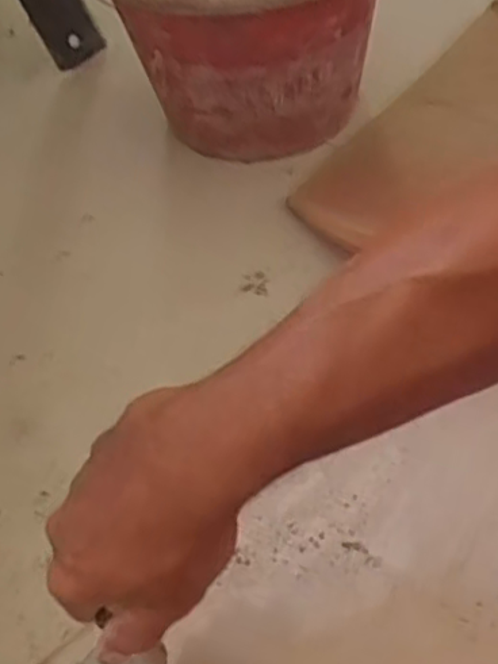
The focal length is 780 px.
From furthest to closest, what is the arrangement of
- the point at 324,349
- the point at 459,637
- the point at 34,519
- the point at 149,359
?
1. the point at 149,359
2. the point at 34,519
3. the point at 459,637
4. the point at 324,349

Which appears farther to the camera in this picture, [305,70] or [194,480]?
[305,70]

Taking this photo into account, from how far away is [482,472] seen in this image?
53.1 cm

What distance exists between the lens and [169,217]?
706 millimetres

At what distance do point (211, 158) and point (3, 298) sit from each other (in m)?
0.230

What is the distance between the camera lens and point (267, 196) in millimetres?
708

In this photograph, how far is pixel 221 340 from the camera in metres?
0.633

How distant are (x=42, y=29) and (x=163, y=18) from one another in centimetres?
27.2

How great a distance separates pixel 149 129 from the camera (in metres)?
0.775

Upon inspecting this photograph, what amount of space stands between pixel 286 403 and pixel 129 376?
33.7 centimetres

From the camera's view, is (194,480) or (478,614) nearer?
(194,480)

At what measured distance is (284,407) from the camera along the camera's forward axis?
0.305 m

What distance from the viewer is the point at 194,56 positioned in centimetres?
64.1

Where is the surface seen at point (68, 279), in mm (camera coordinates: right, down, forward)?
(-153, -44, 689)

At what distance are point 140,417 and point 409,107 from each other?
1.699 ft

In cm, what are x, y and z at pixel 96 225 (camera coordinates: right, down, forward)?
(-13.4, -9.4, 71.5)

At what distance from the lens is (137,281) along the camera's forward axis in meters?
0.676

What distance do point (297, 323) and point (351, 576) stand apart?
26.0cm

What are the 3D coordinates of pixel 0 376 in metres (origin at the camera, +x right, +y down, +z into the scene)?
(-0.195, 0.036, 0.635)

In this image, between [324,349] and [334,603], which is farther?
[334,603]

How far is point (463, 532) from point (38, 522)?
296 millimetres

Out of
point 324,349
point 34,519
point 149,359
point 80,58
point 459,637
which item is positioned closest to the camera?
point 324,349

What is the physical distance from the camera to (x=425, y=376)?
0.985ft
